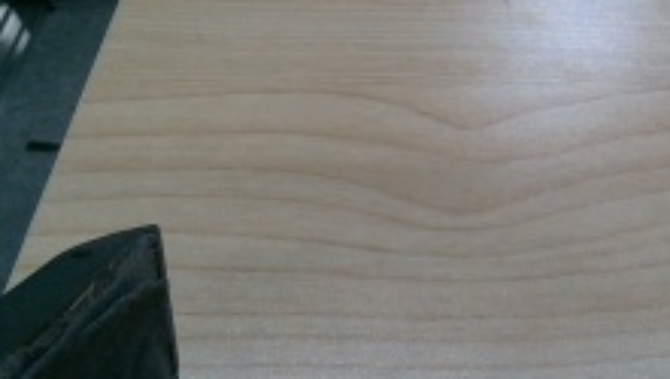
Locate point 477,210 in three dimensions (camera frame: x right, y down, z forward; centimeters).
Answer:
(3.0, 0.5, 13.6)

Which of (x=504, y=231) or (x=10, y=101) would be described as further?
(x=10, y=101)

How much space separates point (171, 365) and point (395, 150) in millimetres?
76

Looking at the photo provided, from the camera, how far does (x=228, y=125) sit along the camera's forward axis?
15.8cm

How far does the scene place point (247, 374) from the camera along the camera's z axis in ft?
0.387

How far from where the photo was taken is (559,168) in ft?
0.466

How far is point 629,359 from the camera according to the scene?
0.112 meters

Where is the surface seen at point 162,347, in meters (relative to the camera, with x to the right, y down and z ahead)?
(-0.022, 0.021, 0.088)

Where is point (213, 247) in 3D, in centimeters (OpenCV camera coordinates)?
(-2.4, 1.2, 13.6)

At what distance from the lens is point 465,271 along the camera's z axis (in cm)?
12.7

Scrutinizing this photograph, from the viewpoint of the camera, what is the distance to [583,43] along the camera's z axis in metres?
0.168

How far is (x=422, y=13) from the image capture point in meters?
0.181

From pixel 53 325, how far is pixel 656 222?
11.3 centimetres

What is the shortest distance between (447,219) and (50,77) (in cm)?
124.0

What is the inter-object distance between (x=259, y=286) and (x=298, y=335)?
0.014 metres

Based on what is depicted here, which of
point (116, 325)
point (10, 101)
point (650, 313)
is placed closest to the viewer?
point (116, 325)

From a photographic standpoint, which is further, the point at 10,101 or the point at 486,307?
the point at 10,101

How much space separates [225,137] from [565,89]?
8.2 centimetres

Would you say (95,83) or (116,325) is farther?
(95,83)

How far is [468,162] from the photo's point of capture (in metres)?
0.145

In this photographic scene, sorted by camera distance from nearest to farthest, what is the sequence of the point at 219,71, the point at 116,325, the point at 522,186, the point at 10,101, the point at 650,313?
the point at 116,325 → the point at 650,313 → the point at 522,186 → the point at 219,71 → the point at 10,101

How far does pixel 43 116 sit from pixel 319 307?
116.4 cm

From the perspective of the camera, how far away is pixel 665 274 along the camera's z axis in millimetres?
122
